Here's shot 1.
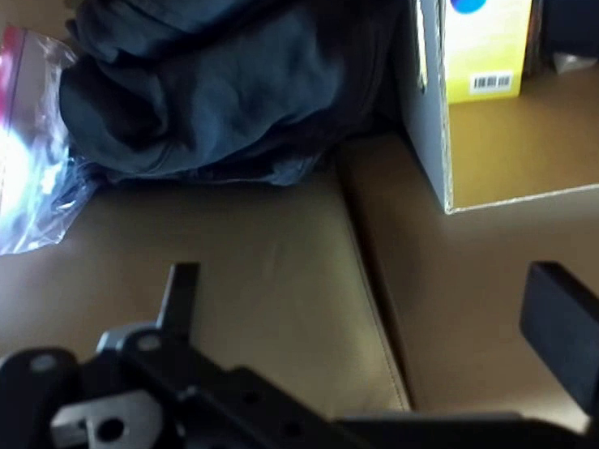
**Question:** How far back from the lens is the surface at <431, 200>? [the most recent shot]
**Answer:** Estimated at 27.0 inches.

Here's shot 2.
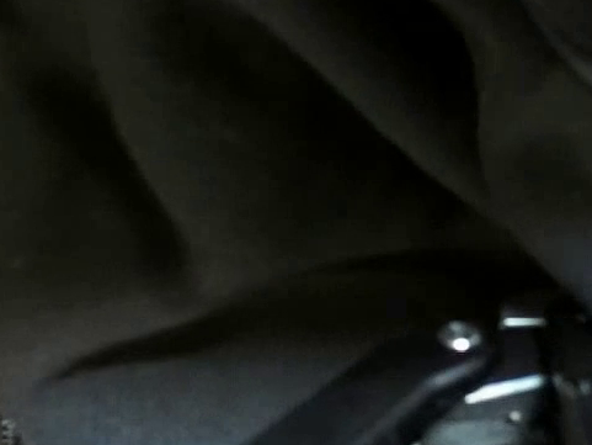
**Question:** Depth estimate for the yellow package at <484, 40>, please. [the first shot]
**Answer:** 30.9 inches.

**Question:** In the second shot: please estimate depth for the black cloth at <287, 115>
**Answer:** It's about 5.6 inches away.

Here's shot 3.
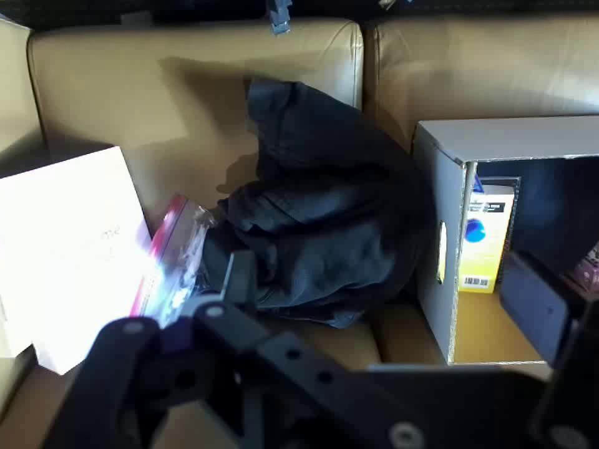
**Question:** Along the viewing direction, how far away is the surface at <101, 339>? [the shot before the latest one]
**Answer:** Maybe 6.2 inches.

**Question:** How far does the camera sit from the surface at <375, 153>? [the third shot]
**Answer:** 28.2 inches or so.

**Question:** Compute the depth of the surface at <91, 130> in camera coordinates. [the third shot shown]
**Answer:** Its depth is about 32.6 inches.

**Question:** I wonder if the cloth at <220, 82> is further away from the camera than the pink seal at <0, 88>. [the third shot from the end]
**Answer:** no

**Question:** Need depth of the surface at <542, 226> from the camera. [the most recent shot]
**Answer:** About 37.7 inches from the camera.

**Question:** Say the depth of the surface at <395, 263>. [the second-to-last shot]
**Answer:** That's 5.7 inches.

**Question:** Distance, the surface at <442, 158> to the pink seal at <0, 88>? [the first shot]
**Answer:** roughly 20.5 inches

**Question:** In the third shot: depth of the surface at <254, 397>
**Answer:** I'd estimate 3.8 inches.

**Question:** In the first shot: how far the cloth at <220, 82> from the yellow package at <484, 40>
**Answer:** It's about 14.8 inches.

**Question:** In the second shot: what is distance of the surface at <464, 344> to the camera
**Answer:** Its depth is about 4.5 inches.

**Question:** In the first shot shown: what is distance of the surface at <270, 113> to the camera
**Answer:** About 24.9 inches from the camera.

